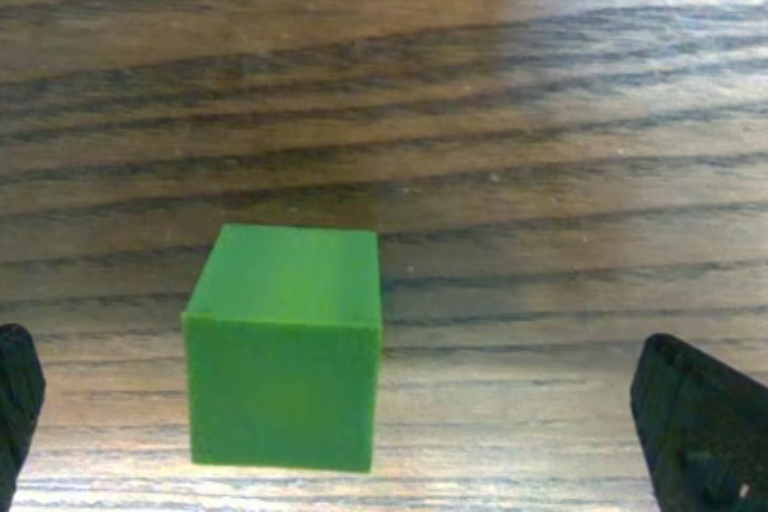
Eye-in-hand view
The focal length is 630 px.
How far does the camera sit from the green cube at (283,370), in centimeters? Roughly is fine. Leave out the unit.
8
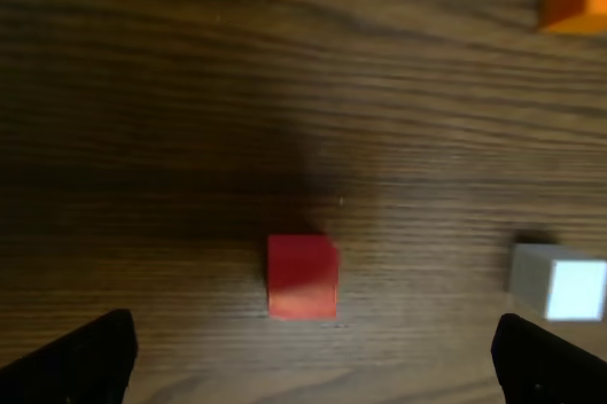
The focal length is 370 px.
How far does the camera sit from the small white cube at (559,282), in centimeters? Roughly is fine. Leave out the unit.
15
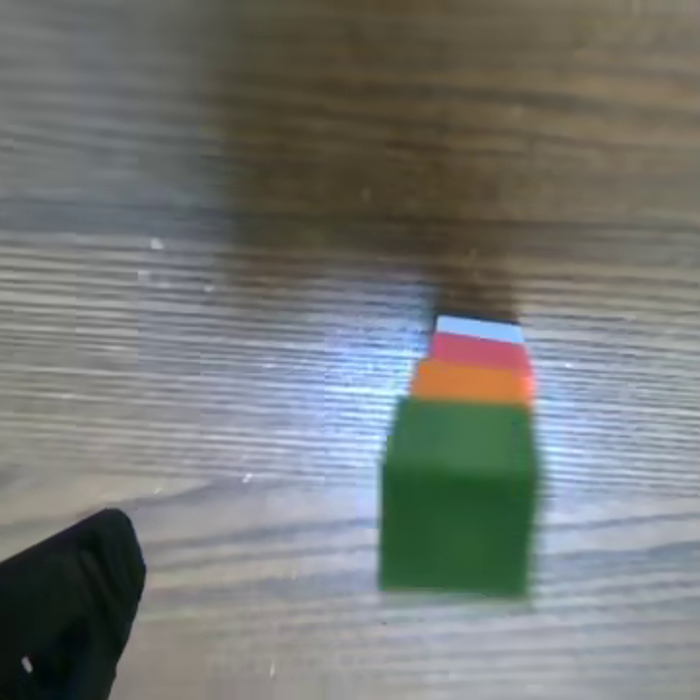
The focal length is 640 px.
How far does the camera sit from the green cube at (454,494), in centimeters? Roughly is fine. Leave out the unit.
11
